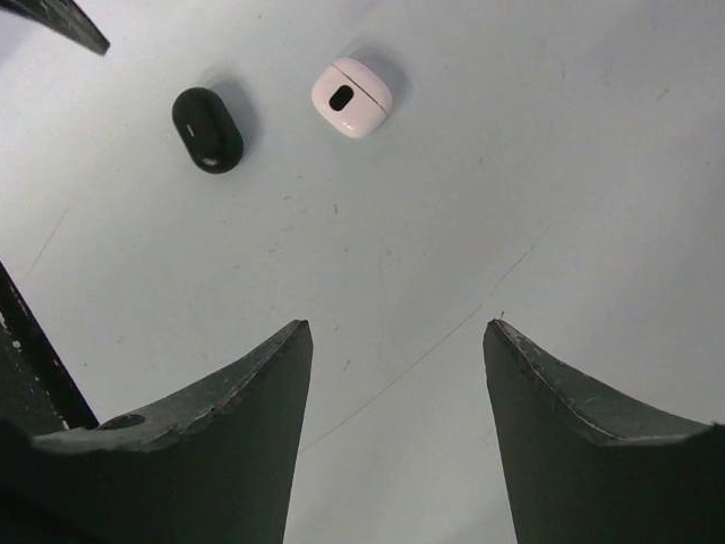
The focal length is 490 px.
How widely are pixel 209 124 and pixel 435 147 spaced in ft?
0.530

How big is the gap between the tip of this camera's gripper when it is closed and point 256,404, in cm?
6.4

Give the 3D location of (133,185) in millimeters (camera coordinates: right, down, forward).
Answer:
(-177, -67, 390)

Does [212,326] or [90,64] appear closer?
[212,326]

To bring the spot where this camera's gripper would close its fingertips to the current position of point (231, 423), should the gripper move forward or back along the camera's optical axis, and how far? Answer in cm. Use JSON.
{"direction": "back", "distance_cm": 6.9}

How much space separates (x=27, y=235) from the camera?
0.408 metres

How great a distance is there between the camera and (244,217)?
36.8 centimetres

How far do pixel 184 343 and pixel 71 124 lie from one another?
7.93 inches

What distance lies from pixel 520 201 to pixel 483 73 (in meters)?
0.095

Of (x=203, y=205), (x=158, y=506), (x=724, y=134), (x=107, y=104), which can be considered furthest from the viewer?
(x=107, y=104)

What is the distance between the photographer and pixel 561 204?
12.54 inches

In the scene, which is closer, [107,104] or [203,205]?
[203,205]

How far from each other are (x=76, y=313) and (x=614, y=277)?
39.8 cm

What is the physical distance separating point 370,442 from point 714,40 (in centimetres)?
35.6

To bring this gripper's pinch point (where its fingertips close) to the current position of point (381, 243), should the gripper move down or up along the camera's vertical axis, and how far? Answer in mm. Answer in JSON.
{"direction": "up", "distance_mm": 38}

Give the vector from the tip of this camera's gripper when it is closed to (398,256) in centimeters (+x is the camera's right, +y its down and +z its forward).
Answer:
(1.5, -2.8, 19.2)

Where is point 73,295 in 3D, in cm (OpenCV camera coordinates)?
(-22.5, 1.8, 39.5)

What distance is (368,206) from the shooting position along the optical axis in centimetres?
34.8

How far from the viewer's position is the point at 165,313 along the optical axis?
37.7 centimetres

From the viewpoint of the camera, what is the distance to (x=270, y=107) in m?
0.369

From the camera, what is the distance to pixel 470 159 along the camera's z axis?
33.4cm

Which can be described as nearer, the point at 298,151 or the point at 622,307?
the point at 622,307

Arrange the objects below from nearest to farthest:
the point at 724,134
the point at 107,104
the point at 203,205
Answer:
1. the point at 724,134
2. the point at 203,205
3. the point at 107,104

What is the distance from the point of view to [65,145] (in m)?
0.406

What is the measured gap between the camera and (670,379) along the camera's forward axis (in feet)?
0.972

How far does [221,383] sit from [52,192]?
1.272ft

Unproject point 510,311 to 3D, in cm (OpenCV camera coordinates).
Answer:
(10.0, 2.6, 32.2)
